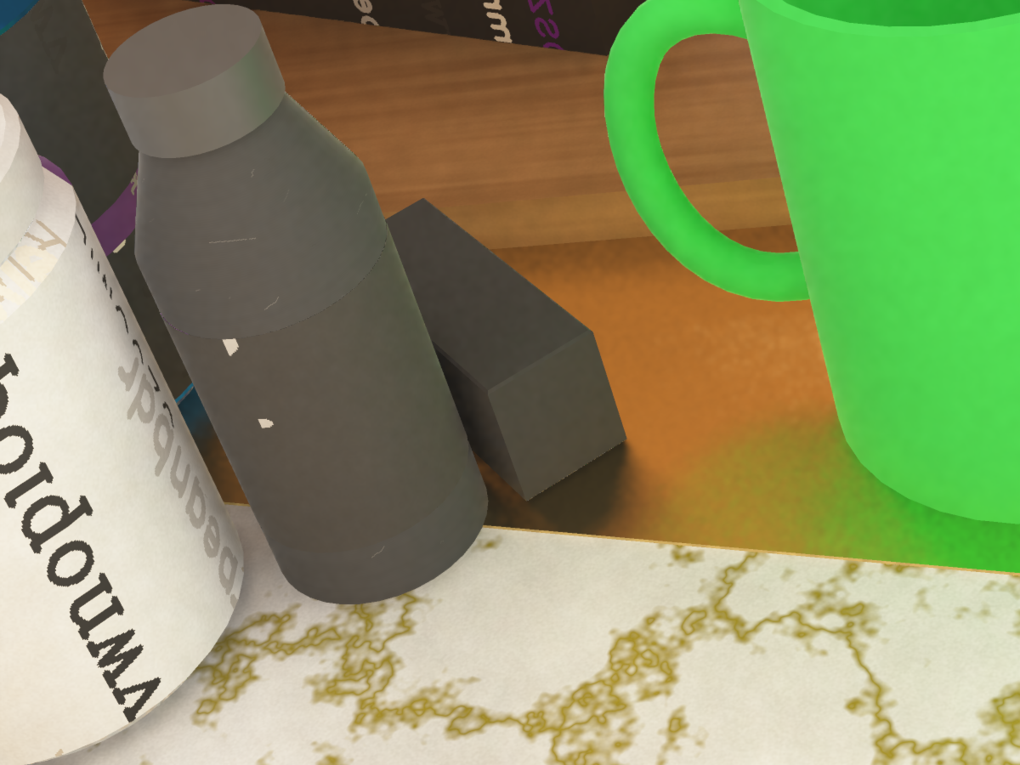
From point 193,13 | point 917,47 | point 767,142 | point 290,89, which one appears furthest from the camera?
point 290,89

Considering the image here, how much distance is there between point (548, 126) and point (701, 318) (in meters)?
0.08

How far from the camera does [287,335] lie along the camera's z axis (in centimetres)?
41.3

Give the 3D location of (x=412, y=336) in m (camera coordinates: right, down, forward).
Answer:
(-0.019, -0.009, 0.434)

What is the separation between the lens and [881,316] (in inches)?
15.95

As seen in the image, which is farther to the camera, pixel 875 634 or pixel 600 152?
pixel 600 152

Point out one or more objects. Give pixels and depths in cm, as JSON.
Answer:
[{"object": "block", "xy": [507, 355], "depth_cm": 45.5}, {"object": "bottle", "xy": [292, 314], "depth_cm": 41.1}]

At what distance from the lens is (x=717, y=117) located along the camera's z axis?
20.98 inches

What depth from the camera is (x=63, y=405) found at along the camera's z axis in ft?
1.33

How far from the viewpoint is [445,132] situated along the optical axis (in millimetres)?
562

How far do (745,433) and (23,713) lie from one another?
156 millimetres

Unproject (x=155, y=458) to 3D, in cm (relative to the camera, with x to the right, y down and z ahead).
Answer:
(-6.8, 1.5, 43.0)

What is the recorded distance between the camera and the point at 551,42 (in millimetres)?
576

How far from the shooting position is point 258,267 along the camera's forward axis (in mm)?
404

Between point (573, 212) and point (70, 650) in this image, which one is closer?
point (70, 650)

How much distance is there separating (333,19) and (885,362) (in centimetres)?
26.0

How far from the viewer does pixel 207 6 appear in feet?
1.35

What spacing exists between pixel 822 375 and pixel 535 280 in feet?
0.28
